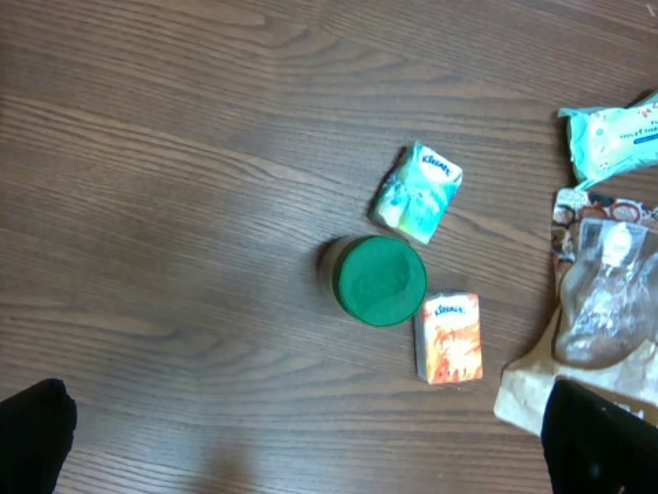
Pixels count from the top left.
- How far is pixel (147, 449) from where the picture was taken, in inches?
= 15
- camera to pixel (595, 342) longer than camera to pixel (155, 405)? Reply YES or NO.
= YES.
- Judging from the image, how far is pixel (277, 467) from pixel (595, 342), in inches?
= 13
